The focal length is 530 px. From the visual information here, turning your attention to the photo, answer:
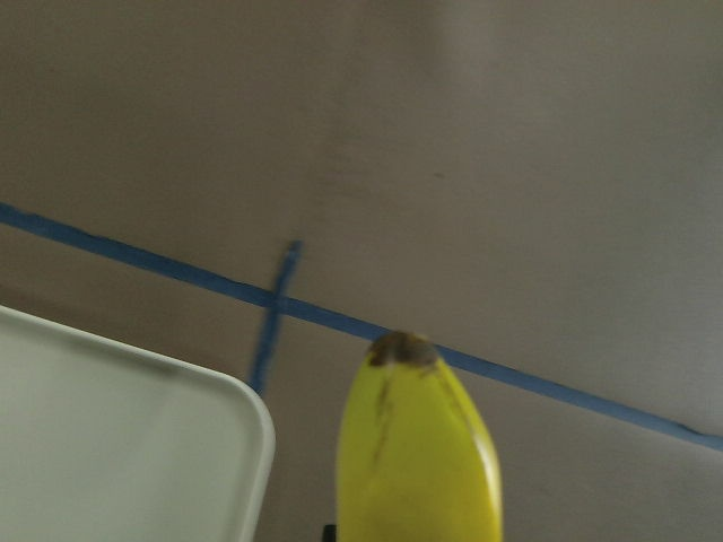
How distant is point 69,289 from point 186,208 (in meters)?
0.074

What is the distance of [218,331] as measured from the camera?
0.952ft

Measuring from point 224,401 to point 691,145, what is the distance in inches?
14.83

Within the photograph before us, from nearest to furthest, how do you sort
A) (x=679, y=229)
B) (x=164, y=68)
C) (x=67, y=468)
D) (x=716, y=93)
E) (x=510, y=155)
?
(x=67, y=468)
(x=164, y=68)
(x=510, y=155)
(x=679, y=229)
(x=716, y=93)

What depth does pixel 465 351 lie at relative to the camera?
327mm

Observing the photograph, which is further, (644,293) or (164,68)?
(644,293)

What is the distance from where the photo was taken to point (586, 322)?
13.82 inches

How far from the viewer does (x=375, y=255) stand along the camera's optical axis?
319 millimetres

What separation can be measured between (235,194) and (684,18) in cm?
37.1

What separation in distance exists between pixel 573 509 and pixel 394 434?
26.9 centimetres

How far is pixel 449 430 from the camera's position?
122 millimetres

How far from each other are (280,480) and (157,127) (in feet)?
0.683

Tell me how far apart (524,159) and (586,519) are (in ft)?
0.777

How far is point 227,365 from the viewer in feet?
0.950

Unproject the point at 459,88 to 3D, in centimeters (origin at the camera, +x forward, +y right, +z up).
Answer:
(34.6, 6.4, 12.2)

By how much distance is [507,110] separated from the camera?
1.160ft

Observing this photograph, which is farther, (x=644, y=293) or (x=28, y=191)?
(x=644, y=293)

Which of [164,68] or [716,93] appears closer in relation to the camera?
[164,68]

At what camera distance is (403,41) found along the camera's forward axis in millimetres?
339

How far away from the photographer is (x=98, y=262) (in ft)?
0.914

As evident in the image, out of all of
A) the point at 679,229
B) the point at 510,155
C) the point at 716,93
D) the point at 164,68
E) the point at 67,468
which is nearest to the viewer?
the point at 67,468

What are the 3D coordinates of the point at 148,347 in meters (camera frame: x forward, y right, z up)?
(0.280, -0.114, -0.039)

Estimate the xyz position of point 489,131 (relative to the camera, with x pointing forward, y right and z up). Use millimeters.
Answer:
(348, 85, 94)
